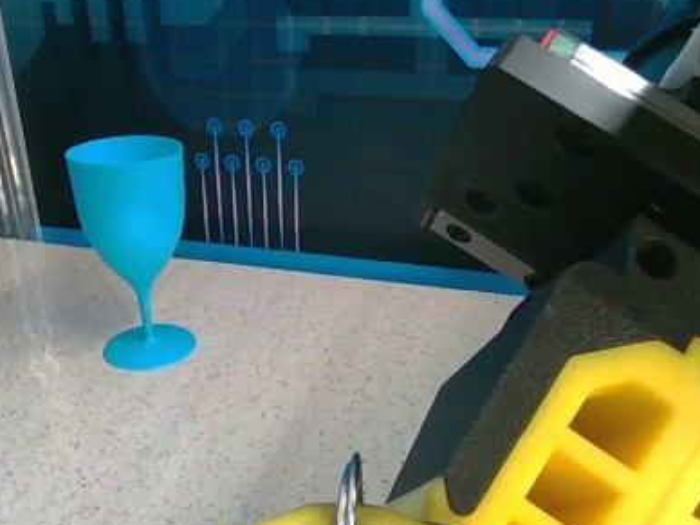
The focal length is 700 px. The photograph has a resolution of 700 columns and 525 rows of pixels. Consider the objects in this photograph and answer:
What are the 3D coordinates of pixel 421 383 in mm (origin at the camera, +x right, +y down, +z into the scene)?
(54, 91, 529)

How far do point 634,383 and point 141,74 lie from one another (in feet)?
2.478

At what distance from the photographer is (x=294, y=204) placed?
77.5cm

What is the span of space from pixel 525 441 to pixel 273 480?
359 millimetres

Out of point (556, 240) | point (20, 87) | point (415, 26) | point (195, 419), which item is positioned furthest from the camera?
point (20, 87)

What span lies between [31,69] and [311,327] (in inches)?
18.51

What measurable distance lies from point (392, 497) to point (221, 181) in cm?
70.4

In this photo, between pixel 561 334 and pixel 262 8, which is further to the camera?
pixel 262 8

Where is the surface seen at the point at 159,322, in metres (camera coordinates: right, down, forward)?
(-0.169, 0.053, 0.619)

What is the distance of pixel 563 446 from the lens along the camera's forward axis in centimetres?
9.1

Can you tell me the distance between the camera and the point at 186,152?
0.787 meters

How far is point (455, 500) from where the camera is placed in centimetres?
9.1

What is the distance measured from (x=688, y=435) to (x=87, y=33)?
0.797 meters

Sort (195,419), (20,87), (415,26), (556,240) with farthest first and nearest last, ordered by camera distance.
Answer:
(20,87) → (415,26) → (195,419) → (556,240)

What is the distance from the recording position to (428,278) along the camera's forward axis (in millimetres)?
749

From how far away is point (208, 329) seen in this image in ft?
1.985

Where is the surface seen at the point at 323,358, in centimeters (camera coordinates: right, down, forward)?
(-2.1, 7.7, 56.3)

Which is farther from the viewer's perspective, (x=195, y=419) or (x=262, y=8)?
(x=262, y=8)

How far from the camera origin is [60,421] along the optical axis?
481mm

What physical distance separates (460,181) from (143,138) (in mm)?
458

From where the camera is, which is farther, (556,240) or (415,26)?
(415,26)

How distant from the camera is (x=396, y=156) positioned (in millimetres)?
725

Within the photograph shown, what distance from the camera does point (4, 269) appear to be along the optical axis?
0.728 m
